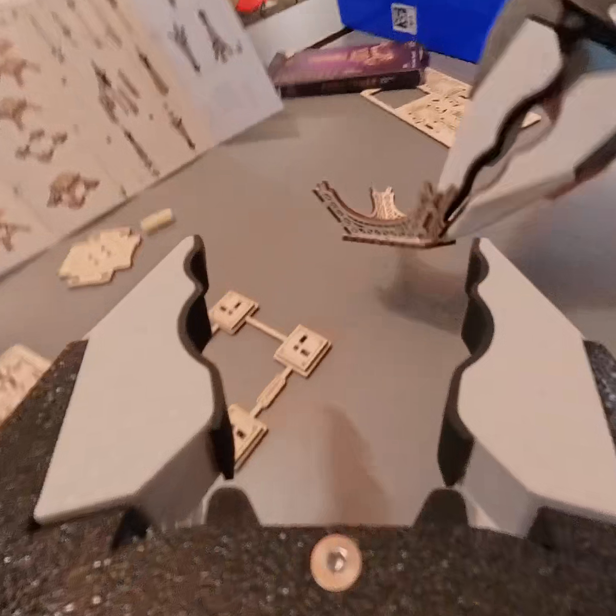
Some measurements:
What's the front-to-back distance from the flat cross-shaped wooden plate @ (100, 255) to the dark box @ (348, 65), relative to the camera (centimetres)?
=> 10.5 cm
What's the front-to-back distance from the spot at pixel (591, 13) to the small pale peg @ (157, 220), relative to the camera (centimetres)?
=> 19.0 cm
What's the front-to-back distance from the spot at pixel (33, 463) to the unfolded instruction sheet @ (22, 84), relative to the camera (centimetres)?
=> 26.7 cm
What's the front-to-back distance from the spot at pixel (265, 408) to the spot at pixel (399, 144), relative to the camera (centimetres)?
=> 13.2 cm
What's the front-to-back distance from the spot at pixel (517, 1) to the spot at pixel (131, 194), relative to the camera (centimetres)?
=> 21.3 cm
